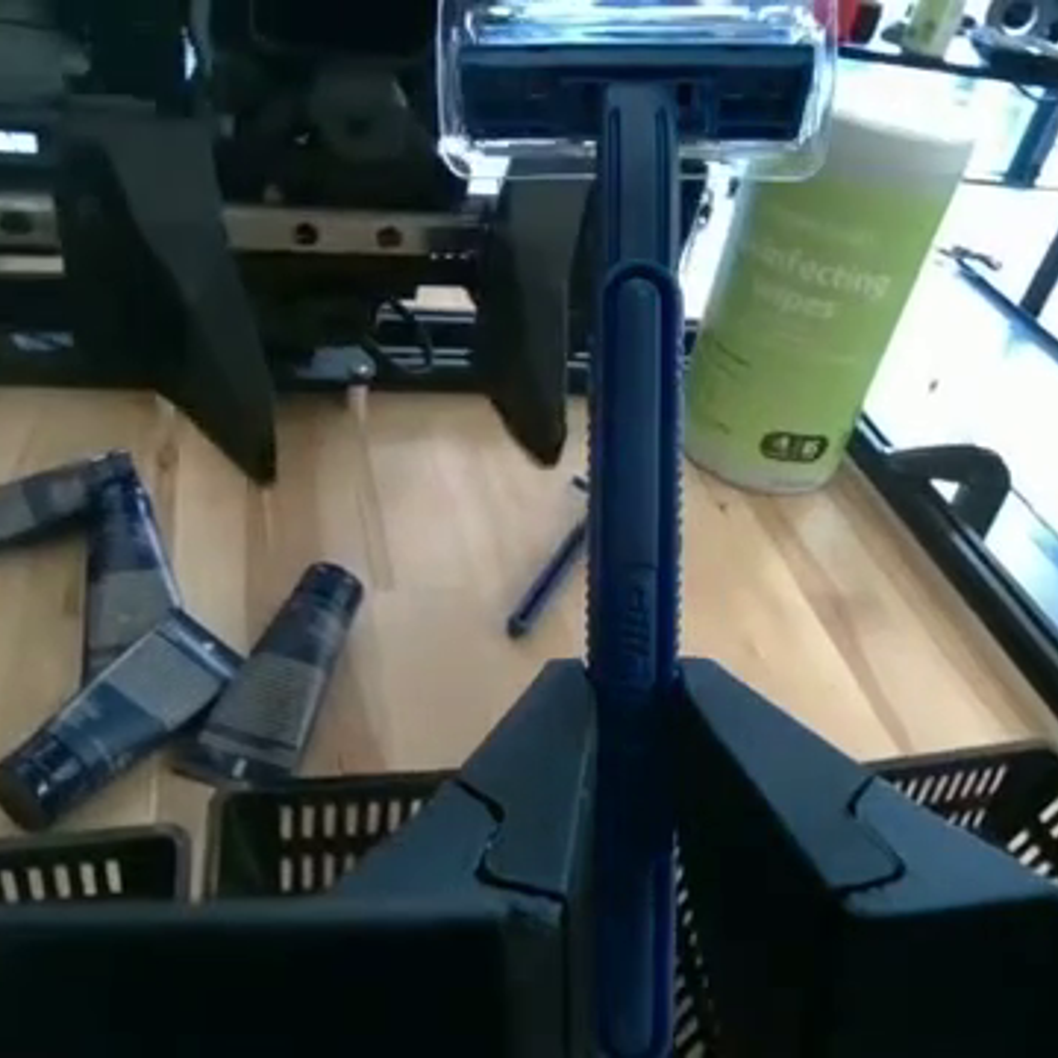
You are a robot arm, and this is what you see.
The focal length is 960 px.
Judging by eye, the blue razor near (621, 354) is 101 millimetres from the camera.
Side to side, the width of the big pale-green cylinder near (812, 280) is about 98 millimetres.
As the crow flies, the blue razor near (621, 354) to the big pale-green cylinder near (812, 280) is 411 millimetres.
The distance between the lens and the big pale-green cylinder near (812, 280) is 478 millimetres.
